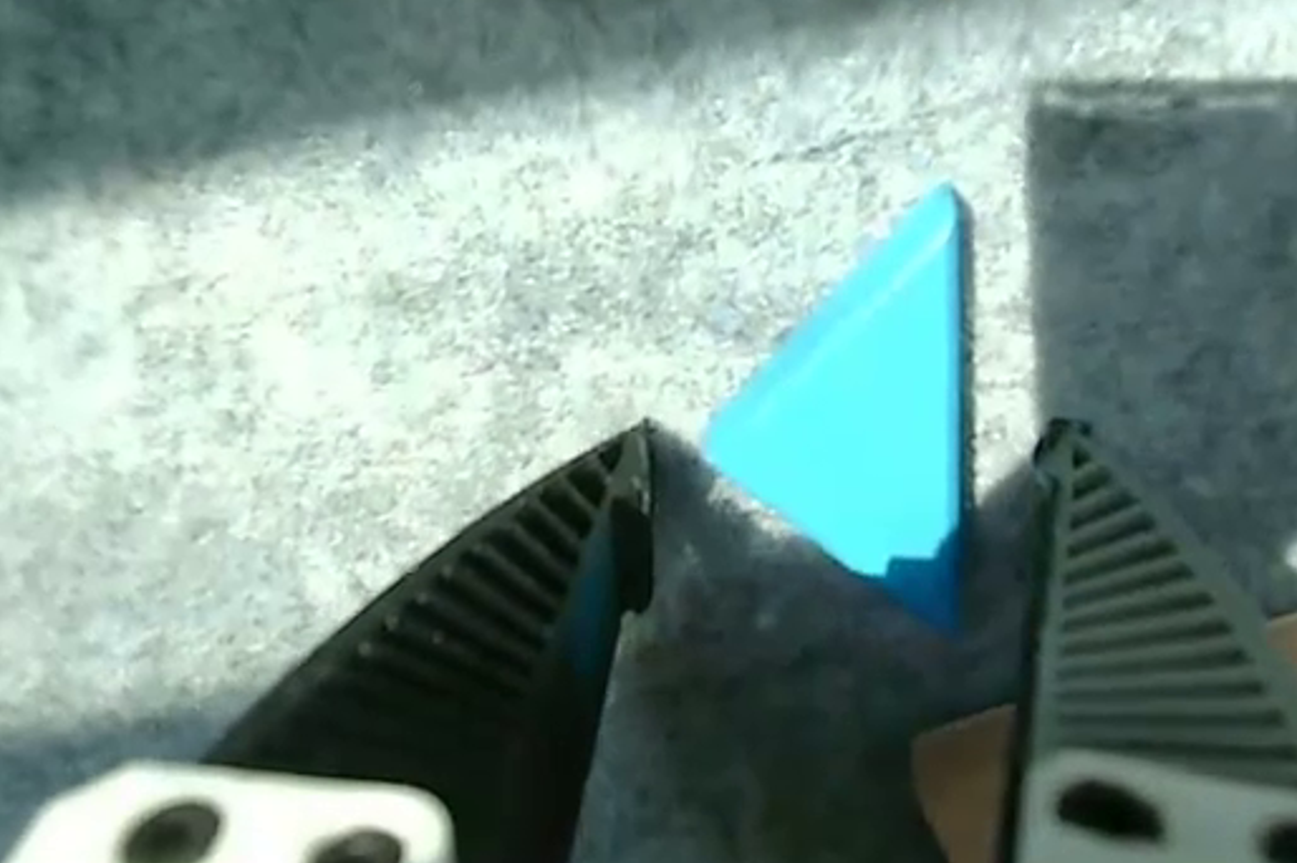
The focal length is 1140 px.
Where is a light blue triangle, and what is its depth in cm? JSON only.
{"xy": [844, 430], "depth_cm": 11.2}
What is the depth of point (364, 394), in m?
0.119
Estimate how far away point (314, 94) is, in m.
0.107
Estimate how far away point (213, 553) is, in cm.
12.8
